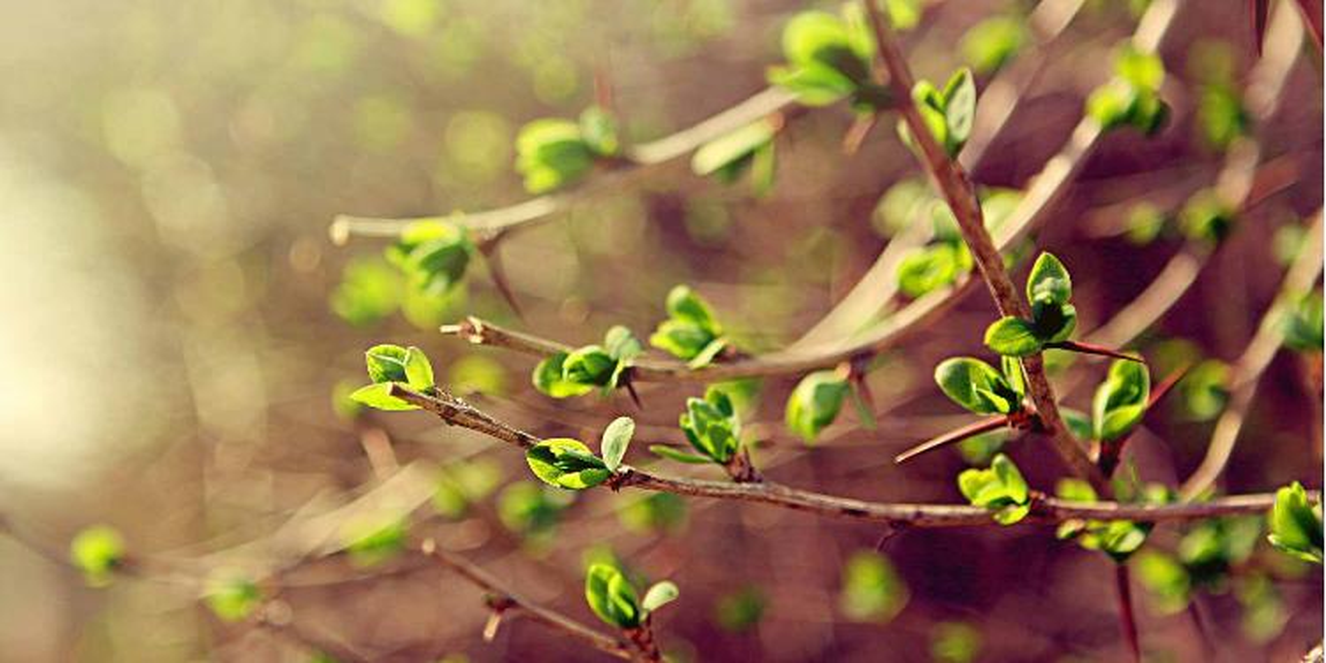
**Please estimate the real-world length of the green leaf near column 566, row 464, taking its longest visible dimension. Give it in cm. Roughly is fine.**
Estimated 1 cm.

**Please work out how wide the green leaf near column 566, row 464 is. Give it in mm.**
I'd put it at 6 mm.

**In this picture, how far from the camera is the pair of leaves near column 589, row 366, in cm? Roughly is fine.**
About 24 cm from the camera.

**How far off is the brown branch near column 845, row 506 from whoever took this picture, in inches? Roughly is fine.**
Roughly 9 in.

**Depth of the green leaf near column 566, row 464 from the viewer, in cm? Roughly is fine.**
21 cm or so.

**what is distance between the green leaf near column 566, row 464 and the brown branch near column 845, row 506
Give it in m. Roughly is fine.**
It comes to 0.04 m.

